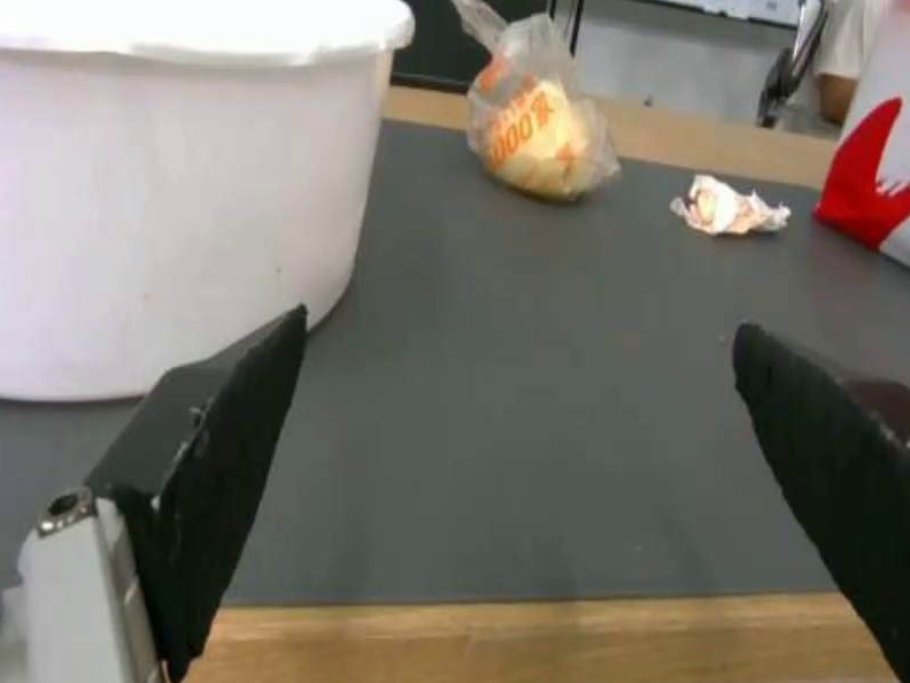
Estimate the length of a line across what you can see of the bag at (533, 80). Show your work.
True size ≈ 7.8 cm
Opposite edges: (469, 113), (572, 60)
Size in the image = √((572 − 469)² + (113 − 60)²) = 116 px
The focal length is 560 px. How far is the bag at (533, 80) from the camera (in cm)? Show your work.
Depth = focal length × true size / size in the image = 560 × 7.8 / 116 = 37.7 cm
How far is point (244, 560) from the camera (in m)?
0.150
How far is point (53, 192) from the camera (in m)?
0.140
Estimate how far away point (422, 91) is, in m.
0.576
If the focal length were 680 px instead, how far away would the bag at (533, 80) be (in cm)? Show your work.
Depth = focal length × true size / size in the image = 680 × 7.8 / 116 = 45.7 cm
